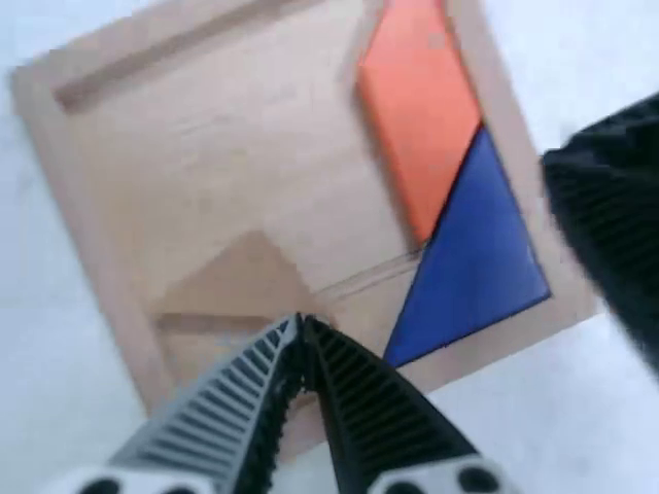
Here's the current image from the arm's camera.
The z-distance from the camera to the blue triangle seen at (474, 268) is 0.129 metres.
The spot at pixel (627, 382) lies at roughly 0.133 metres from the camera.
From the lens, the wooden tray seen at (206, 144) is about 0.131 metres away.
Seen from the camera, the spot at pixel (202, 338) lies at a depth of 0.131 metres.
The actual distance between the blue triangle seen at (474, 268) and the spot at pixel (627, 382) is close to 0.056 metres.
